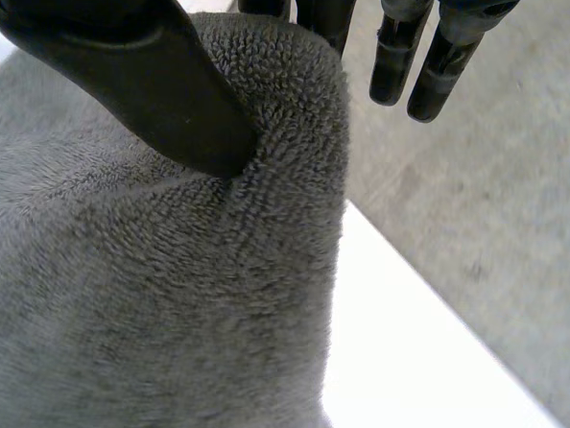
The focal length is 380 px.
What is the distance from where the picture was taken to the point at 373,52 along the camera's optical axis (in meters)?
0.698

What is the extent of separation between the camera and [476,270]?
0.608 meters

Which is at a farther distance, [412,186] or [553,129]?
[412,186]

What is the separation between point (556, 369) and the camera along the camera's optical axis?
1.814 ft

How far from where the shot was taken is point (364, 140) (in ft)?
2.336

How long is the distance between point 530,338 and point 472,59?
1.438 feet

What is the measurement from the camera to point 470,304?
0.613m

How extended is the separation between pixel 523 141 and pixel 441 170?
0.121 meters

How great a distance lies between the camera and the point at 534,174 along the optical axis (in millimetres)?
562

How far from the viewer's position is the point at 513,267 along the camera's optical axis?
57.9 cm

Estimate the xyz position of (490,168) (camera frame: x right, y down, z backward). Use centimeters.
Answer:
(32.0, -7.1, -59.3)

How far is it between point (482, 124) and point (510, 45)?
12.2 centimetres

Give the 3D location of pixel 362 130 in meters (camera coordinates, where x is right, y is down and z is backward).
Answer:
(0.145, -0.157, -0.715)

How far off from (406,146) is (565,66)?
243 millimetres

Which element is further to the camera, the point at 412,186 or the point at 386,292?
the point at 412,186

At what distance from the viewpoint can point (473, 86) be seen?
605 millimetres

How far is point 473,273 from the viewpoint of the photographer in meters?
0.611

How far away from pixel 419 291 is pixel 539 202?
21.8 centimetres

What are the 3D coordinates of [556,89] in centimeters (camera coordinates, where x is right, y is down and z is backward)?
(38.9, -17.8, -54.5)

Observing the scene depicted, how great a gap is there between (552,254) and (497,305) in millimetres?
108
